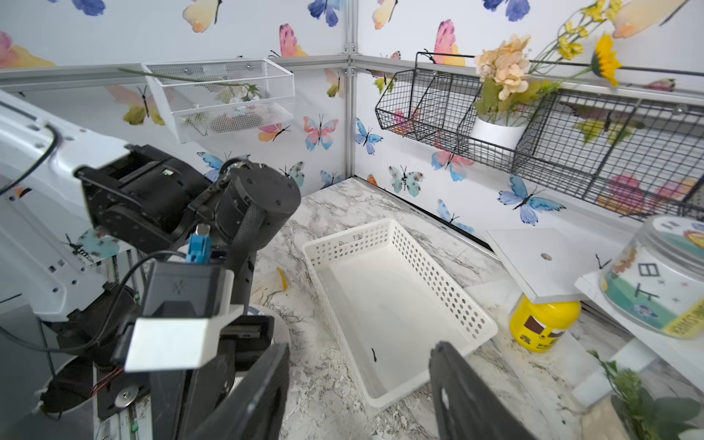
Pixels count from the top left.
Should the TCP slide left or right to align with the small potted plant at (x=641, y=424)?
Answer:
Right, I think.
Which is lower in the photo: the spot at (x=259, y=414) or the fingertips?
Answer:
In the photo, the spot at (x=259, y=414) appears lower than the fingertips.
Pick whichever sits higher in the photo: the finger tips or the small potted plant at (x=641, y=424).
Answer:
The finger tips are higher in the photo.
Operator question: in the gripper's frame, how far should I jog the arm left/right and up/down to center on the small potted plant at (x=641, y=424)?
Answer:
Shift 34.7 cm right and 25.3 cm down.
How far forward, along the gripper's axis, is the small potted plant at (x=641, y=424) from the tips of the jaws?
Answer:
About 10.3 cm along the axis.
